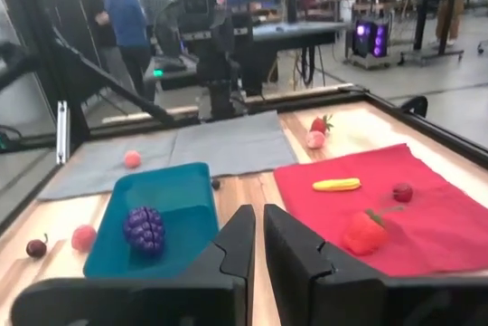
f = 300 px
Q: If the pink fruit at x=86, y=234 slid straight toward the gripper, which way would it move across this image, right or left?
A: right
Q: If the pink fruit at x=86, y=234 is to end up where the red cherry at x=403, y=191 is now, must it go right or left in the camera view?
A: right
